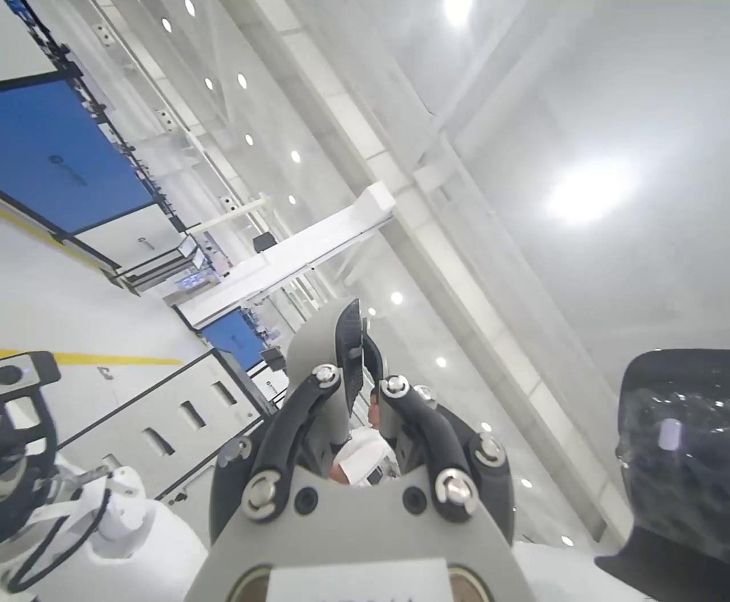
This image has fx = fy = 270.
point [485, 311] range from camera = 126 inches
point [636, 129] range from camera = 65 inches
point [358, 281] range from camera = 176 inches
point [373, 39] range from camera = 97 inches
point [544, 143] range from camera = 83 inches
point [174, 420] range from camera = 41 inches
